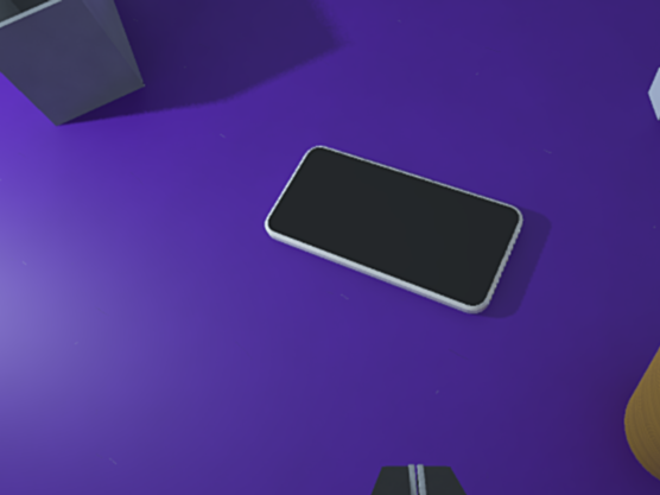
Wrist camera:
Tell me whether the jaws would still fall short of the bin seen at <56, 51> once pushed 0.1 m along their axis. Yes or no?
yes

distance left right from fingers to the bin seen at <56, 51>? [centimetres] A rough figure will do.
left by 23 cm

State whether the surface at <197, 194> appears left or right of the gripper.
left

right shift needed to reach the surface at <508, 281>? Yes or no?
yes

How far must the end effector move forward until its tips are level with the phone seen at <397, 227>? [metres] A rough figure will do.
0.22 m

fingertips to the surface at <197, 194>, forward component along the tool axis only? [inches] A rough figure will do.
11 in

